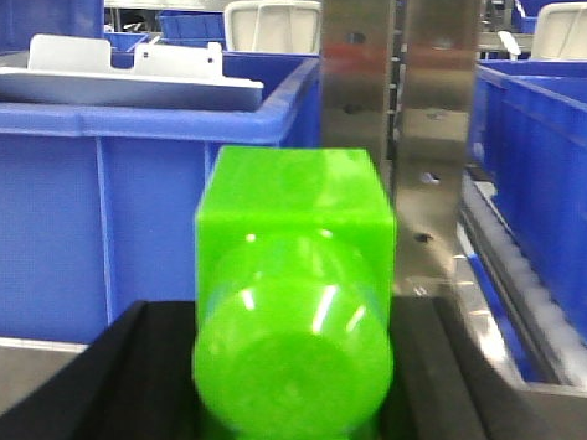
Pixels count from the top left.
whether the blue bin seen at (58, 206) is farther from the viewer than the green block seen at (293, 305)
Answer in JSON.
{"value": true}
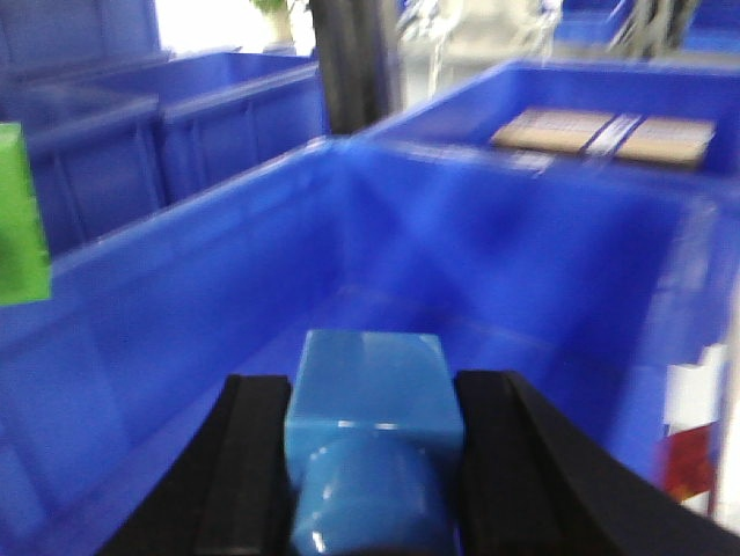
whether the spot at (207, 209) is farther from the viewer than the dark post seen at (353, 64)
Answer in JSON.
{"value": false}
